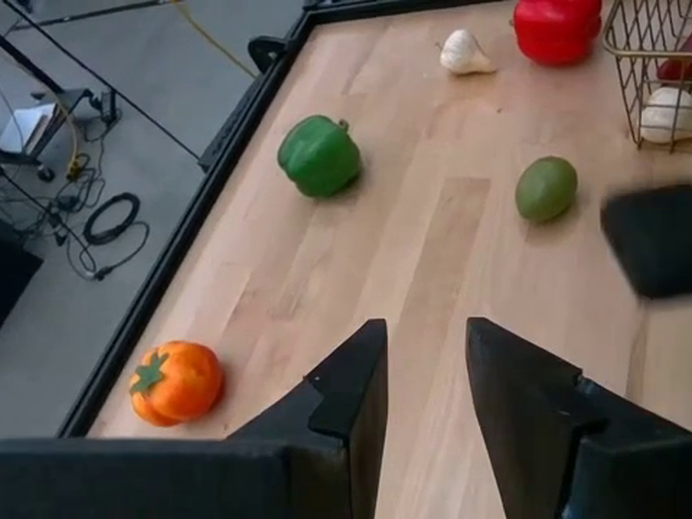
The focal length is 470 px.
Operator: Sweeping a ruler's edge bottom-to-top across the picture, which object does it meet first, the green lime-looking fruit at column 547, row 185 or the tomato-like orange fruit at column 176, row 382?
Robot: the tomato-like orange fruit
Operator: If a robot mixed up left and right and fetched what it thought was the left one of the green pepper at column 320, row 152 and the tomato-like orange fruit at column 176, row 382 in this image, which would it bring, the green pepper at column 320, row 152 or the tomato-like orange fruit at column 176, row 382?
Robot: the green pepper
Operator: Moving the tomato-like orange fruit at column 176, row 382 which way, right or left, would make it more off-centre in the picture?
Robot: left
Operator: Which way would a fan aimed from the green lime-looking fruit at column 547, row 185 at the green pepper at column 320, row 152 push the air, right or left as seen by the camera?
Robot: left
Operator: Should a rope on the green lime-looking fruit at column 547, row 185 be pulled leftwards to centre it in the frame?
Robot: yes
